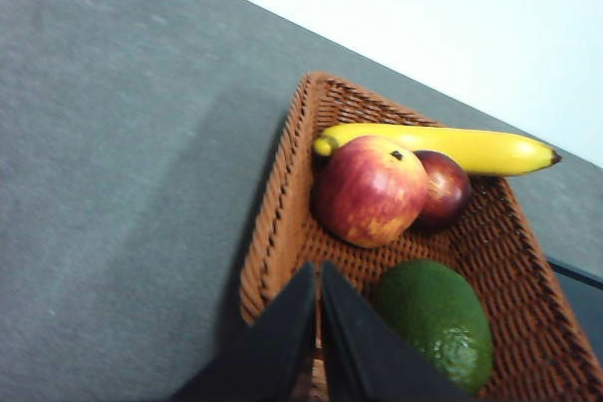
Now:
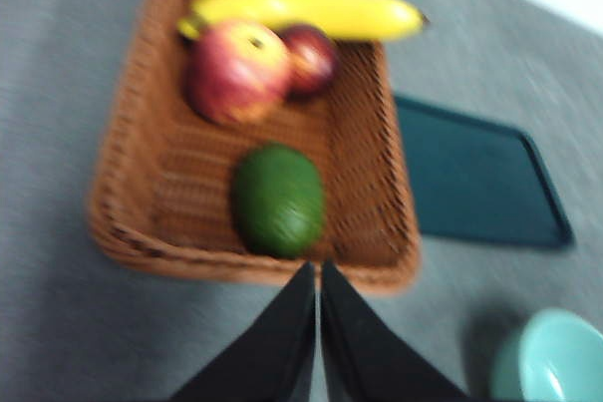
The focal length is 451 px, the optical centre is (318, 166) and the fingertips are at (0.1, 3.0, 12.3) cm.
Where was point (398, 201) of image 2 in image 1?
[573, 346]
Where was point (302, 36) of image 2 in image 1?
[433, 159]
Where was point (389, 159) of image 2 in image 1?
[547, 295]
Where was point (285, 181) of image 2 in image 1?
[445, 295]
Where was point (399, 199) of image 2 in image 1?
[573, 342]
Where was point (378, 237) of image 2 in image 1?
[553, 394]
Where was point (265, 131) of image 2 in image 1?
[391, 258]
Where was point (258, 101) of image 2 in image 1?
[398, 214]
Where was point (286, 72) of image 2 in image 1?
[425, 188]
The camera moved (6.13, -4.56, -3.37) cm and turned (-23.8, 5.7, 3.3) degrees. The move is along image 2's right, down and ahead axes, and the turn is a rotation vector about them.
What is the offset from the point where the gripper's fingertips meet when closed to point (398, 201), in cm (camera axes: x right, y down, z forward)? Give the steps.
In image 1: (573, 346)
Lens distortion: small
With the camera's turn undone = (573, 346) rotated by (23.8, -5.7, -3.3) degrees = (506, 134)
Disparity in x = 506 − 398 = 108 px
Pixels from centre = 506 − 318 = 188 px
Depth = (focal length × move right − pixels from centre × move ahead) ÷ disparity = (451 × 6.13 − 188 × (-3.37)) ÷ 108 = (2764.63 − (-633.56)) ÷ 108 = 3398.19 ÷ 108 = 31.5 cm
Right of the camera = (x − centre x) × depth ÷ focal length = (398 − 318) × 31.5 ÷ 451 = 5.6 cm
Down from the camera = (y − centre y) × depth ÷ focal length = (201 − 166) × 31.5 ÷ 451 = 2.4 cm
From the fingertips = (right, down, depth) − fingertips = (5.6, 2.4, 31.5) − (0.1, 3.0, 12.3) = (5.5, -0.6, 19.2) cm
Between the fingers? no
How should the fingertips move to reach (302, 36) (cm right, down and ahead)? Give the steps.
In image 1: (433, 159)
Lens distortion: small
With the camera's turn undone = (433, 159) rotated by (23.8, -5.7, -3.3) degrees = (388, -45)
Disparity in x = 388 − 302 = 86 px
Pixels from centre = 388 − 318 = 70 px
Depth = (focal length × move right − pixels from centre × move ahead) ÷ disparity = (451 × 6.13 − 70 × (-3.37)) ÷ 86 = (2764.63 − (-235.9)) ÷ 86 = 3000.53 ÷ 86 = 34.9 cm
Right of the camera = (x − centre x) × depth ÷ focal length = (302 − 318) × 34.9 ÷ 451 = -1.2 cm
Down from the camera = (y − centre y) × depth ÷ focal length = (36 − 166) × 34.9 ÷ 451 = -10.1 cm
From the fingertips = (right, down, depth) − fingertips = (-1.2, -10.1, 34.9) − (0.1, 3.0, 12.3) = (-1.3, -13.1, 22.6) cm
Between the fingers? no
